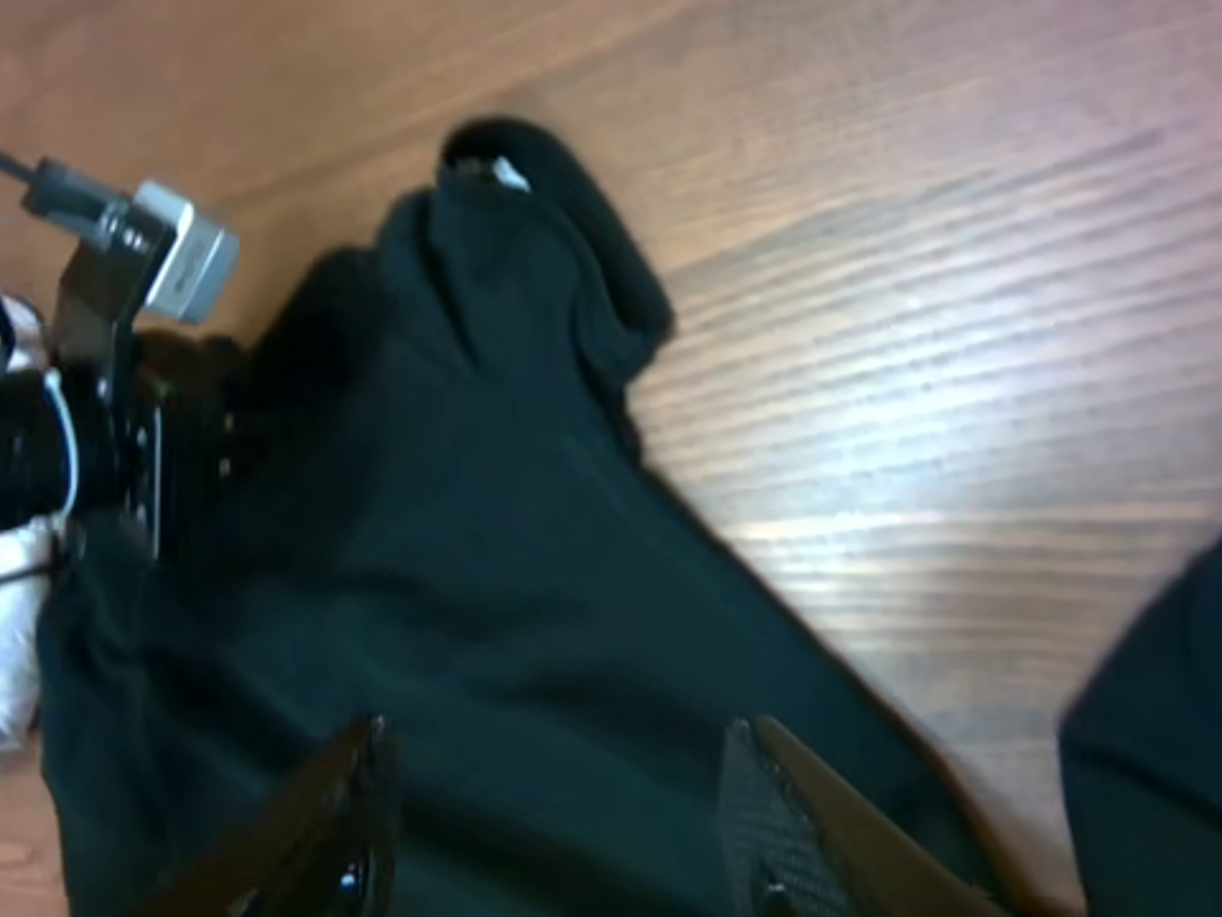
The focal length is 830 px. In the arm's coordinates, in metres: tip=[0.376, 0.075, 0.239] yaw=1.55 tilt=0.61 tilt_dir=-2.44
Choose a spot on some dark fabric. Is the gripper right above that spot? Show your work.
Dark fabric: at (1202, 727)
Spot straight below the gripper: (826, 556)
Gap right in the picture ≈ 0.117 m
Gap up in the picture ≈ -0.049 m
Picture right, in the arm's axes = (cos(yaw), sin(yaw)) = (cos(1.55), sin(1.55)) = (0.021, 1.000)
Picture up, in the arm's axes = (-sin(yaw), cos(yaw)) = (-1.000, 0.021)
Move = gap right * picture right + gap up * picture up = 0.117 * (0.021, 1.000) + (-0.049) * (-1.000, 0.021) = (0.051, 0.116) m
Target = tip + move = (0.376, 0.075) + (0.051, 0.116) = (0.427, 0.191) m
Distance to move = sqrt(0.051^2 + 0.116^2) = 0.127 m
Lined up (within 0.02 m)? 0.127 >= 0.02, so no
